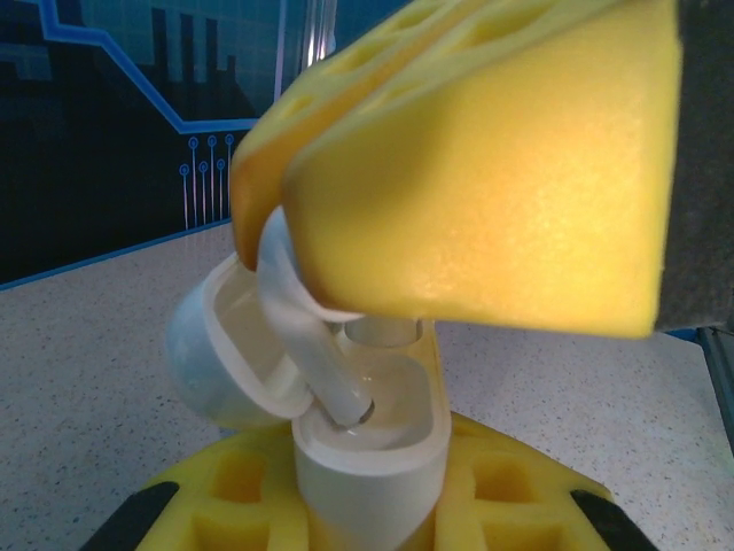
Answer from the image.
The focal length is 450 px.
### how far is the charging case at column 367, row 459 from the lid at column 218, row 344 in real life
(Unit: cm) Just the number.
2.2

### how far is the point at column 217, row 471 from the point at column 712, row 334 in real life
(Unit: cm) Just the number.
76.5

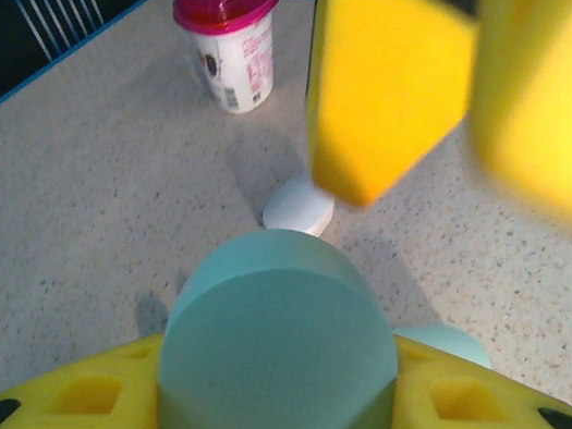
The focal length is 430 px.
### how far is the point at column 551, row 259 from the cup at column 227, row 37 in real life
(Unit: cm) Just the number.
29.0

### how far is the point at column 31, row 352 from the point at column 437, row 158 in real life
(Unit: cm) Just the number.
32.9

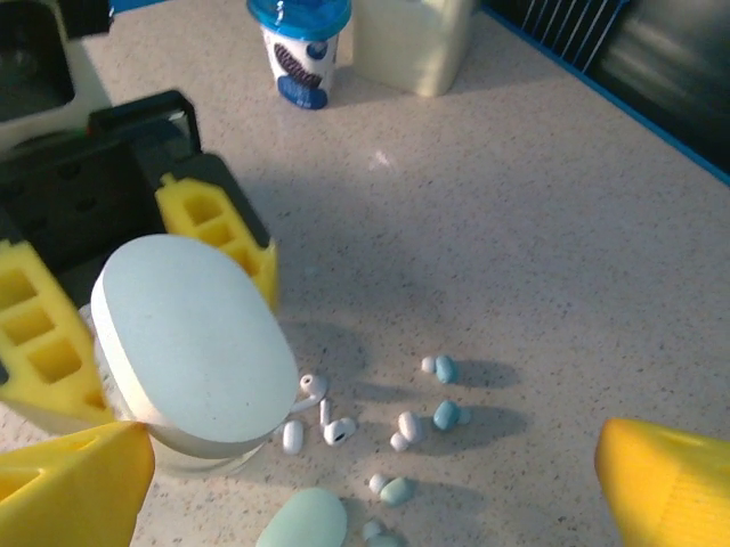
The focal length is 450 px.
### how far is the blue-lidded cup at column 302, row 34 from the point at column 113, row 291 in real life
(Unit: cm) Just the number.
36.7

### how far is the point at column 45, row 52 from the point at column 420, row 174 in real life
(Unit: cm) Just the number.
36.4

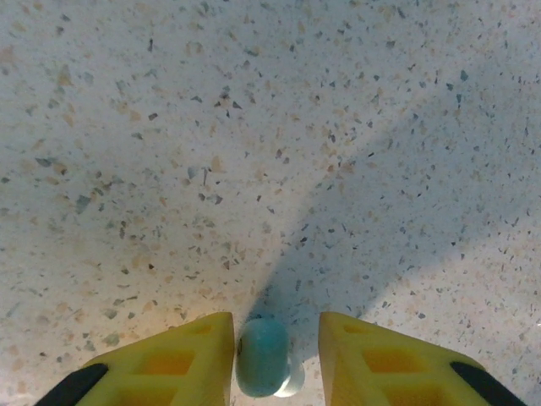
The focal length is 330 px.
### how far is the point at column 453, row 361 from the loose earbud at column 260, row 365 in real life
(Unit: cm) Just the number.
4.9

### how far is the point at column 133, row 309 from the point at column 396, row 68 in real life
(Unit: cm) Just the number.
11.3

